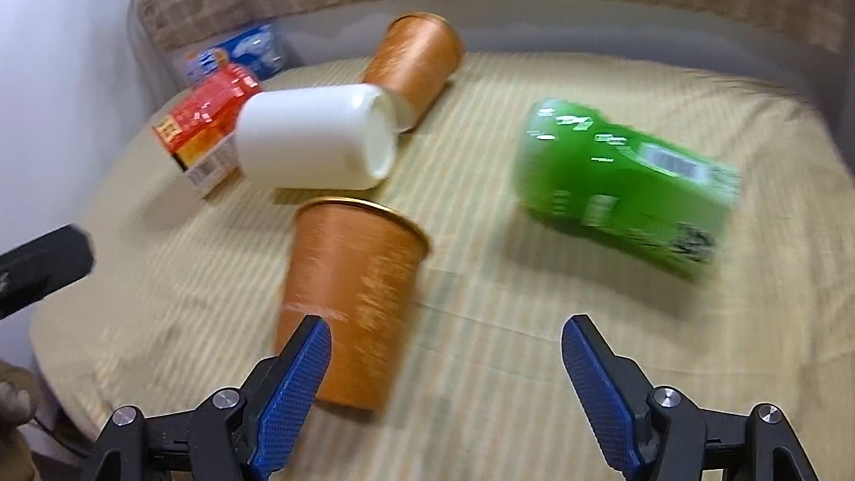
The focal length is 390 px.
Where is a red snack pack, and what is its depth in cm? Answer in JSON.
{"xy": [195, 131], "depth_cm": 24.7}
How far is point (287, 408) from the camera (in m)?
0.08
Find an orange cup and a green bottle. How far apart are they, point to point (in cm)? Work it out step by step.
Orange cup: pixel (355, 253), depth ~ 15.6 cm
Green bottle: pixel (588, 171), depth ~ 17.8 cm
Difference in the image plane ~ 11.3 cm
Depth difference = 17.8 - 15.6 = 2.2 cm
Straight-line distance = sqrt(difference in the image plane**2 + depth difference**2) = sqrt(11.3**2 + 2.2**2) = 11.5 cm
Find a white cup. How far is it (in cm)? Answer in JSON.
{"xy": [330, 137], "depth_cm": 21.9}
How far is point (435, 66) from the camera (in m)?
0.28
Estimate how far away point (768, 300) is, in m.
0.16
